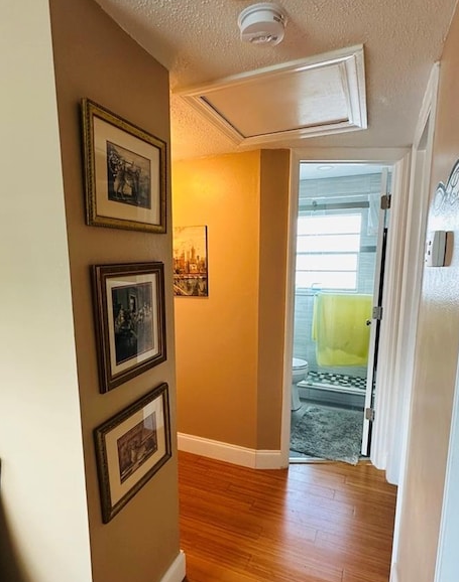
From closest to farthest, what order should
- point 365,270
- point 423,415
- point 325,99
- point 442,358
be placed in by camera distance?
point 442,358 < point 423,415 < point 325,99 < point 365,270

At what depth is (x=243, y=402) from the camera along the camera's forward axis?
94.1 inches

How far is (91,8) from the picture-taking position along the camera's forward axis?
979mm

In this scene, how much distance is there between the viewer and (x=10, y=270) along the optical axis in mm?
979

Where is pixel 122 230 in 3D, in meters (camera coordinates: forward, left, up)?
(1.09, 0.34, 0.19)

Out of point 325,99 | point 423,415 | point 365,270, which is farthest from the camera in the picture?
point 365,270

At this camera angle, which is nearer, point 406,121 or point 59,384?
point 59,384

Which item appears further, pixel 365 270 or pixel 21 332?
pixel 365 270

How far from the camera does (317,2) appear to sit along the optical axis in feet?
3.22

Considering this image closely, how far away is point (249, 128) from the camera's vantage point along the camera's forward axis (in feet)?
6.17

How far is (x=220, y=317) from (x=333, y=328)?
5.99 ft

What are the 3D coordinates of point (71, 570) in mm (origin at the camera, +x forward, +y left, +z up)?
(1003, 496, -878)

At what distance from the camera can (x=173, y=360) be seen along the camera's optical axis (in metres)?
1.43

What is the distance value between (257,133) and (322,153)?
500mm

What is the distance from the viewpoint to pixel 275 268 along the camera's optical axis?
7.49ft

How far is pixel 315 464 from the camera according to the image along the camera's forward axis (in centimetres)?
243

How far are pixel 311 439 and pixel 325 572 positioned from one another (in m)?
1.30

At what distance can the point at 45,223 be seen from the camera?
0.91m

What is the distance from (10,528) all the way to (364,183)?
3.63 m

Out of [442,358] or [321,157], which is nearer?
[442,358]

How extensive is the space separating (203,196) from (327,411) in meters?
2.43

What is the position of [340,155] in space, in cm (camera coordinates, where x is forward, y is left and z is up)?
(223, -70, 85)

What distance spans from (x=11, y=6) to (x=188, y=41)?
500 millimetres
